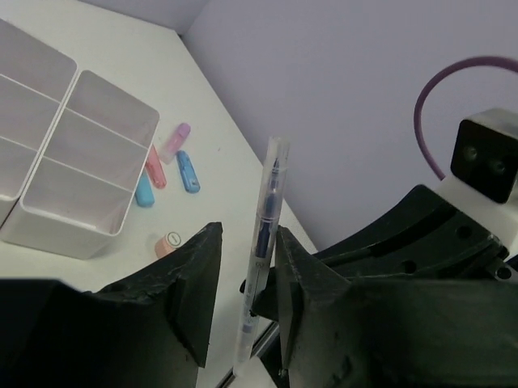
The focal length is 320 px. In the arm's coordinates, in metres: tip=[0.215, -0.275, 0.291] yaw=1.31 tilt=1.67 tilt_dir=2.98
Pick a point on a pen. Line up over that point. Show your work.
Pen: pixel (273, 170)
Where the gripper would land: (41, 376)
Gap right in the image ≈ -0.020 m (as if seen from straight overhead; perspective puts the point's pixel right of the landing spot)
Gap up in the image ≈ -0.006 m (as if seen from straight overhead; perspective puts the point's pixel above the landing spot)
Image right, in the arm's axes = (cos(yaw), sin(yaw)) = (cos(1.31), sin(1.31)) = (0.258, 0.966)
Image up, in the arm's axes = (-sin(yaw), cos(yaw)) = (-0.966, 0.258)
Move = gap right * image right + gap up * image up = -0.020 * (0.258, 0.966) + (-0.006) * (-0.966, 0.258) = (0.001, -0.021) m
Target = tip + move = (0.215, -0.275) + (0.001, -0.021) = (0.216, -0.296) m
Length of the move = sqrt(0.001^2 + (-0.021)^2) = 0.021 m
Lined up before the move (within 0.02 m)? 0.021 >= 0.02, so no
